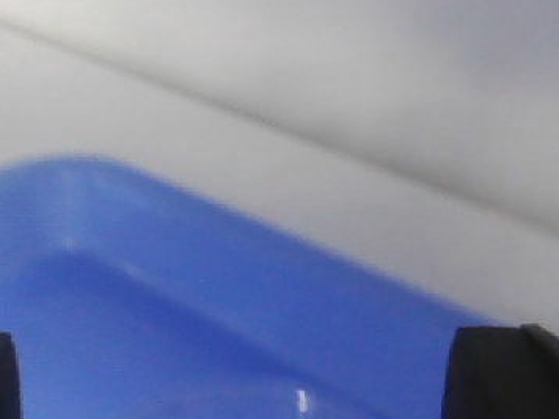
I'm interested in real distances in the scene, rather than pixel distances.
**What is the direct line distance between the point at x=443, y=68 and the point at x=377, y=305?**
14.4 centimeters.

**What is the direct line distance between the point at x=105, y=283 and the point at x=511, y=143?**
18.2 centimeters.

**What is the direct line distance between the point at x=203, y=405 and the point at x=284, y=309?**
4.1 centimeters.

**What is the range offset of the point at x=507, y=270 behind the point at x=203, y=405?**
7.8 centimeters.

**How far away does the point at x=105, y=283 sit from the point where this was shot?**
27.8 centimeters.

